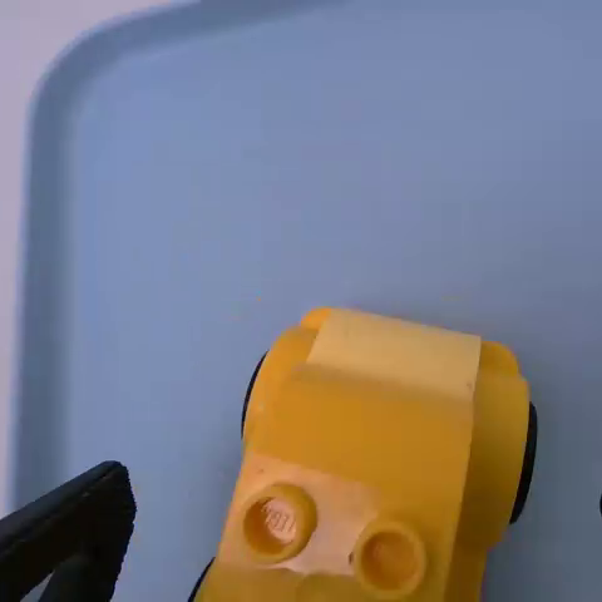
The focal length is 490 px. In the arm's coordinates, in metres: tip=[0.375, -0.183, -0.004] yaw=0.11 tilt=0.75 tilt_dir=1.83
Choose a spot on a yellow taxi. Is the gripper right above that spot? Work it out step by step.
Yellow taxi: pixel (374, 428)
Where the gripper would land: (366, 487)
Offset right in the image: about 0.004 m
Offset up in the image: about 0.010 m
Image right, in the arm's axes = (cos(yaw), sin(yaw)) = (cos(0.11), sin(0.11)) = (0.994, 0.110)
Image up, in the arm's axes = (-sin(yaw), cos(yaw)) = (-0.110, 0.994)
Move = offset right * image right + offset up * image up = 0.004 * (0.994, 0.110) + 0.010 * (-0.110, 0.994) = (0.003, 0.010) m
New position = tip + move = (0.375, -0.183) + (0.003, 0.010) = (0.378, -0.173) m
Distance to move = sqrt(0.003^2 + 0.010^2) = 0.010 m
Lined up (within 0.02 m)? 0.010 < 0.02, so yes
